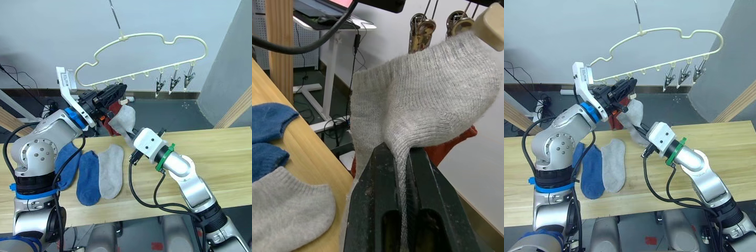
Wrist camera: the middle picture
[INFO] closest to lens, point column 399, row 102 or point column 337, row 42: point column 399, row 102
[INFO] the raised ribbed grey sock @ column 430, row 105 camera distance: 86 millimeters
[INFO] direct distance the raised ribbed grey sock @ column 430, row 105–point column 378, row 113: 34 millimeters
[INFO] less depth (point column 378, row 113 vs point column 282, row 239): point column 378, row 113
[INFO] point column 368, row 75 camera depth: 113 millimeters
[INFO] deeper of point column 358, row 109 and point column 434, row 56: point column 358, row 109
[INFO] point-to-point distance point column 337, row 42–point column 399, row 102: 988 millimeters
